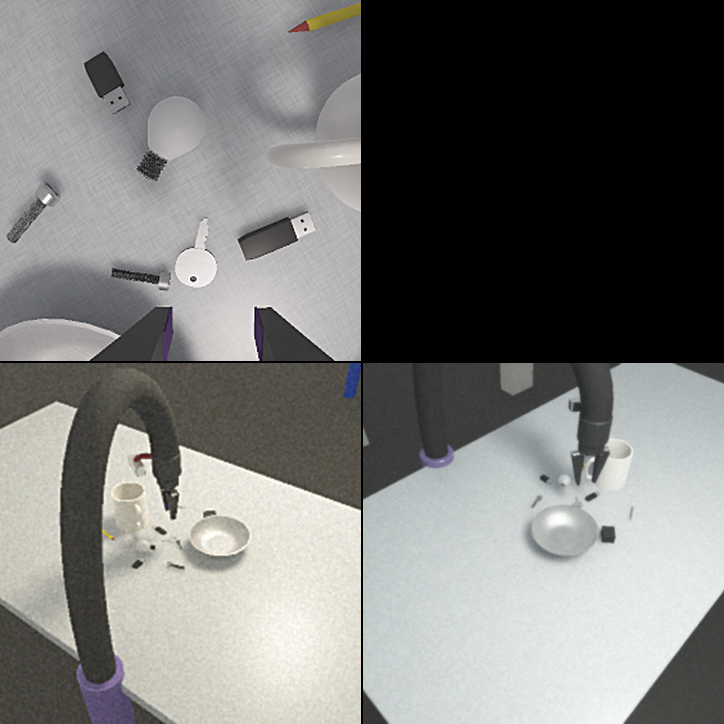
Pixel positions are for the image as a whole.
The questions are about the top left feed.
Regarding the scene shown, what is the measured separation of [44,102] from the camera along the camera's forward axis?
22.6 centimetres

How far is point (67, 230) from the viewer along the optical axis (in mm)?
231

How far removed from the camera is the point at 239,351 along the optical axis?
22.8 cm

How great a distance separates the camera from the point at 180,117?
7.47 inches

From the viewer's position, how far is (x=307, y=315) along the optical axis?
0.223m
